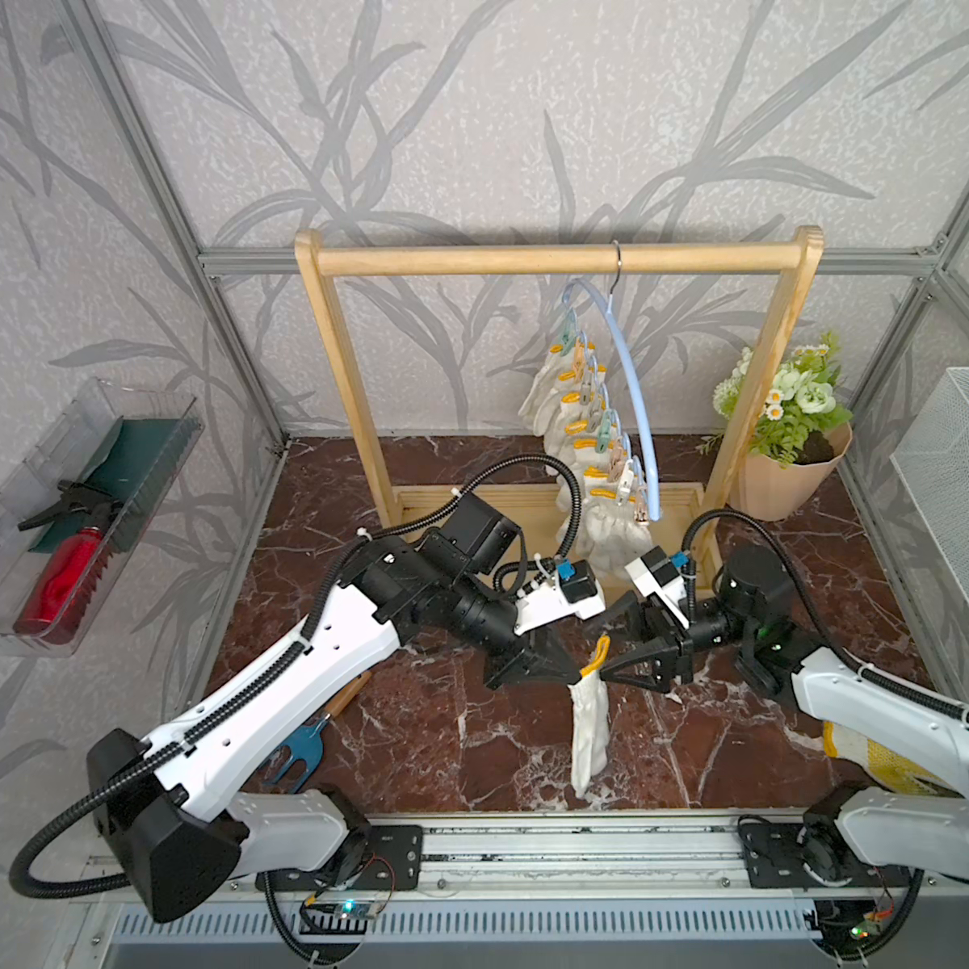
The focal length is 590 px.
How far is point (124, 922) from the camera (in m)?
0.711
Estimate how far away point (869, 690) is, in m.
0.541
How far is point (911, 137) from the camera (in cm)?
84.3
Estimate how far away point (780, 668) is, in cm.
61.0
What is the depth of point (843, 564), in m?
1.038
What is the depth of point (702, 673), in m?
0.912
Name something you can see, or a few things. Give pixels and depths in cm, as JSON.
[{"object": "red spray bottle", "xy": [69, 572], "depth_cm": 60.5}, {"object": "green cloth in tray", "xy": [132, 460], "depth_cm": 76.7}, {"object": "potted white flower plant", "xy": [803, 430], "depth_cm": 85.8}]
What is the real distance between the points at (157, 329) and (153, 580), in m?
0.379
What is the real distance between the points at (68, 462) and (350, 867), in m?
0.587
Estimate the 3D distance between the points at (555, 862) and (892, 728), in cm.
46.1
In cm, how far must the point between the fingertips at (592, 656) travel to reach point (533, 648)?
12.6
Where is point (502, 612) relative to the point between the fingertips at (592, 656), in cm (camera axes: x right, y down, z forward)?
-9.7, -6.5, -7.7
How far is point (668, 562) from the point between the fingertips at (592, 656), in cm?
14.2
